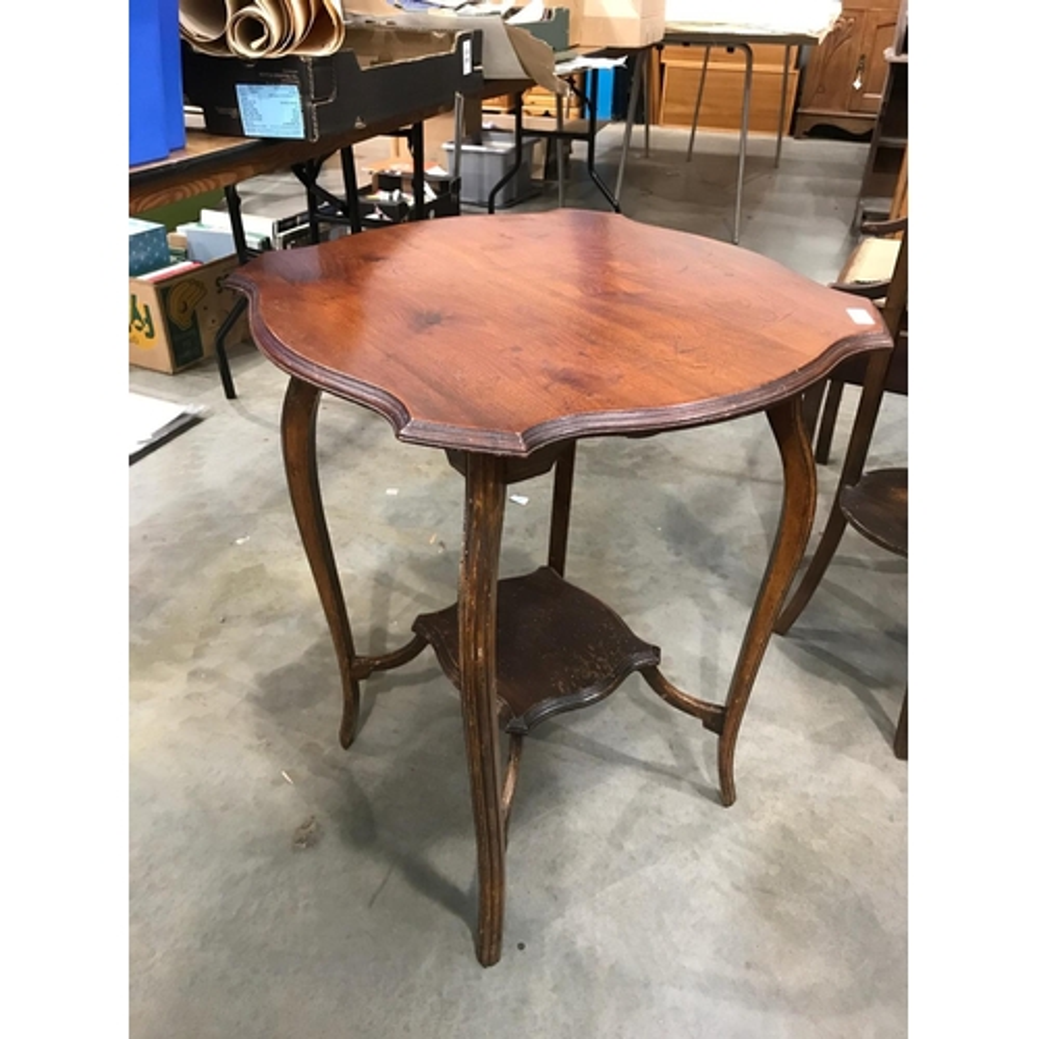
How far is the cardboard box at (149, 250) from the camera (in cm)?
268.6
